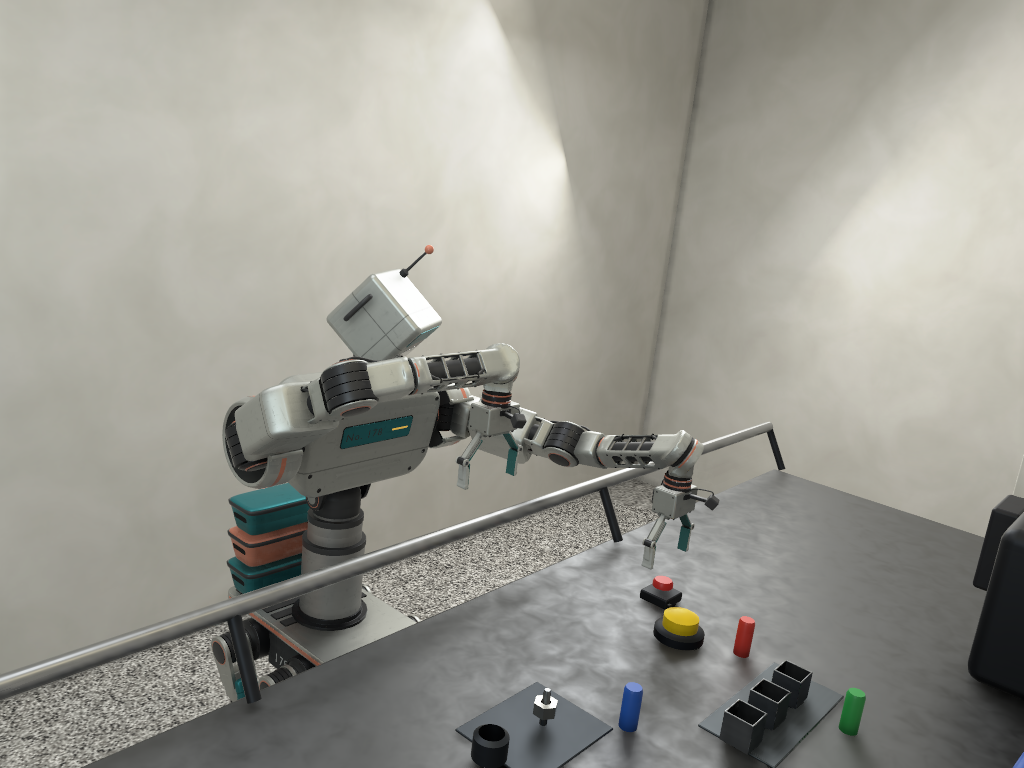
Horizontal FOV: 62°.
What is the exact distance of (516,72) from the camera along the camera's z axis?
3.577 meters

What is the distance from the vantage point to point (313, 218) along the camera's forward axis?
3002 millimetres

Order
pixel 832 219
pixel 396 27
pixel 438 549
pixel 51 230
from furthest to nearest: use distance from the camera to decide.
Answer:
pixel 832 219
pixel 438 549
pixel 396 27
pixel 51 230

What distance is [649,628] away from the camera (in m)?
1.858

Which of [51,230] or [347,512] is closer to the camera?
[347,512]

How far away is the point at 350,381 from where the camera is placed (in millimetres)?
1580

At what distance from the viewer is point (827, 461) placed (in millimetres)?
4368

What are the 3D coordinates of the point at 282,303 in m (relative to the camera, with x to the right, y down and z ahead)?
(-0.813, -0.285, 2.992)

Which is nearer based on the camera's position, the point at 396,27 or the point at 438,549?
the point at 396,27

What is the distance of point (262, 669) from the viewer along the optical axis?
2.890 m

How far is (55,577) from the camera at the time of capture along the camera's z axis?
8.599 feet

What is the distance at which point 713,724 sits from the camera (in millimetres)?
1539

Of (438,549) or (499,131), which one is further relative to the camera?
(438,549)

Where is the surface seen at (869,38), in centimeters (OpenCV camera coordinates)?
(169.5, -163.8, 400.3)

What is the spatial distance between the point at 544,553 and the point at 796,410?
5.122ft

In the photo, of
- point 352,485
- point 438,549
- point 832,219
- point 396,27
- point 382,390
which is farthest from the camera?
point 832,219

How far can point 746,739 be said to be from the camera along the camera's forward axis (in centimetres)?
146.2

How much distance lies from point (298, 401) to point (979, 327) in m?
3.357

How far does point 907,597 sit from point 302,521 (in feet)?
5.242

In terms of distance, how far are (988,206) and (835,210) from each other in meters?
0.681

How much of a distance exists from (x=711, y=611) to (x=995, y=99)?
297.2cm

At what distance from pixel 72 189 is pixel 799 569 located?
2265 millimetres

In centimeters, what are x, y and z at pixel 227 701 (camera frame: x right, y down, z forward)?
(-91.2, 101.7, 270.5)
